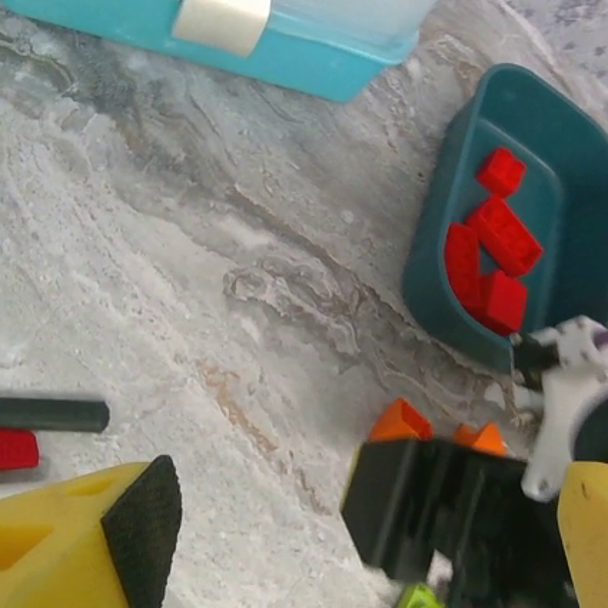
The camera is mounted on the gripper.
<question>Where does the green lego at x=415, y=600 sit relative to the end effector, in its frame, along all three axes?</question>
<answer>3.3 cm to the right, 25.8 cm down and 16.1 cm forward.</answer>
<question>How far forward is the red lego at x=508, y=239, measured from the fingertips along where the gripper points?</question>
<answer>36.0 cm.</answer>
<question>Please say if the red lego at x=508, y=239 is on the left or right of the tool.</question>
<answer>Right.</answer>
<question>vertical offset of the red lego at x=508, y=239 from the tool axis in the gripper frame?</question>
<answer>9.4 cm down.</answer>
